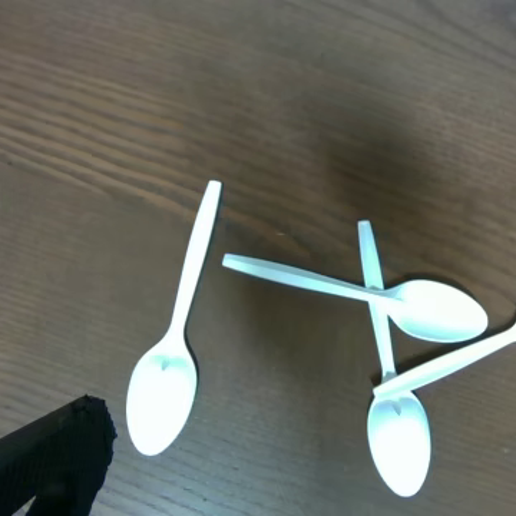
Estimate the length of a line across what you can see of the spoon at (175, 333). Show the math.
Physical span: about 17.1 cm
Endpoints: (146, 453), (214, 180)
Apparent span = sqrt((214 - 146)^2 + (453 - 180)^2) = 281 px
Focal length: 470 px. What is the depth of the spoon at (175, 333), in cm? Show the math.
Distance from the camera = focal length * physical span / apparent span = 470 * 17.1 / 281 = 28.6 cm
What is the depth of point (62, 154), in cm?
30.5
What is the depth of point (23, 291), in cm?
27.8
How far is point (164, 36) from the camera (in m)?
0.339
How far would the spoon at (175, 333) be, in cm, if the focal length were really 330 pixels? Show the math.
Distance from the camera = focal length * physical span / apparent span = 330 * 17.1 / 281 = 20.1 cm
